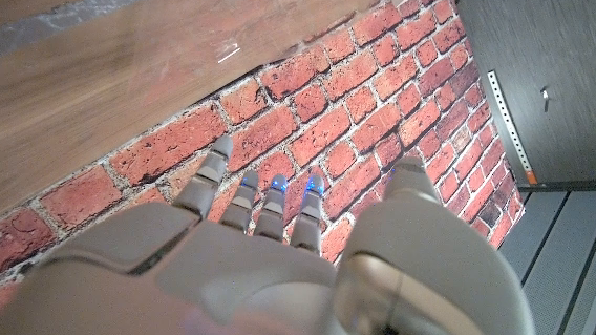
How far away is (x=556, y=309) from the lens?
119.3 cm

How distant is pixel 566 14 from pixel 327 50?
1627mm

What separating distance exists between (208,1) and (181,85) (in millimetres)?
140

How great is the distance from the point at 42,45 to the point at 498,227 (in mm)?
1125

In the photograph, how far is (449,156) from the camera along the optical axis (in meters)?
0.727

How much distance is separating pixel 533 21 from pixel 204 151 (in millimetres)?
1953

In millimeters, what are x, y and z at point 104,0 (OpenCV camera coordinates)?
(-124, -98, 150)

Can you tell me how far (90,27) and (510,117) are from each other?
7.471 ft

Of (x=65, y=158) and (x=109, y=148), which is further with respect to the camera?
(x=109, y=148)

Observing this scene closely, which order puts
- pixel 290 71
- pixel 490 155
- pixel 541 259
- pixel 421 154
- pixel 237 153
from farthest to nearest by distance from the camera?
pixel 541 259, pixel 490 155, pixel 421 154, pixel 290 71, pixel 237 153

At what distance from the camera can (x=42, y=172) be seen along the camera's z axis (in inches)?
10.86

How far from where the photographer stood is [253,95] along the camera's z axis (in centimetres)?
46.7

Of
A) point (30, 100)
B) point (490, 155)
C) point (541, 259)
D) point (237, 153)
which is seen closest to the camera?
point (30, 100)

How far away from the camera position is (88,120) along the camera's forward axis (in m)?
0.249

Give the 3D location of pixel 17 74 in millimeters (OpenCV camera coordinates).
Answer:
(-186, -57, 150)

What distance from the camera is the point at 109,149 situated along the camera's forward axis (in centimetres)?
34.6

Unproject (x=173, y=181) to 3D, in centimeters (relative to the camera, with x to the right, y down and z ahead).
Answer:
(-21.2, 2.2, 38.9)

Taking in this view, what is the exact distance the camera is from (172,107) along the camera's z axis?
0.366 meters

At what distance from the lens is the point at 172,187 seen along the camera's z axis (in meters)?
0.387

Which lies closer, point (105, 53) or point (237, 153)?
point (105, 53)

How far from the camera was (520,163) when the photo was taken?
5.991 feet

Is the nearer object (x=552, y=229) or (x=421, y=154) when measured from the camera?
(x=421, y=154)

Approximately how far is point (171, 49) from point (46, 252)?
32.6 centimetres
